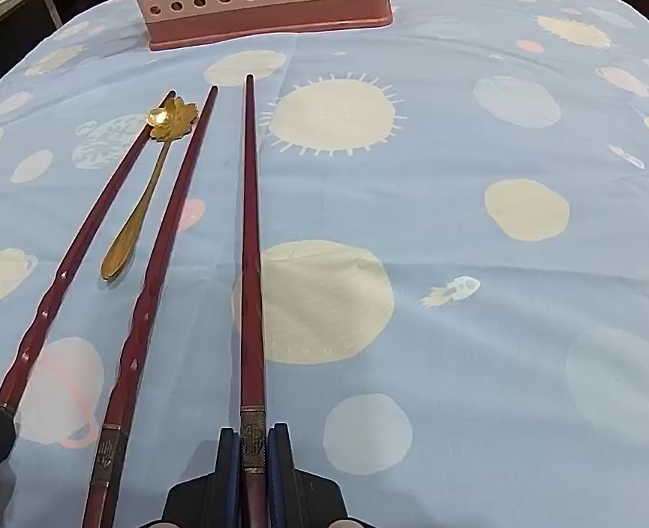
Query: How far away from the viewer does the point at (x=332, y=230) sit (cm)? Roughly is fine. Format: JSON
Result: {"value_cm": 17}
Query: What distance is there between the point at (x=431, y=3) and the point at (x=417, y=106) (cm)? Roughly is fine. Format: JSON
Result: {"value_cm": 17}
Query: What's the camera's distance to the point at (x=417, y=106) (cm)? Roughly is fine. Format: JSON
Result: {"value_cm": 22}
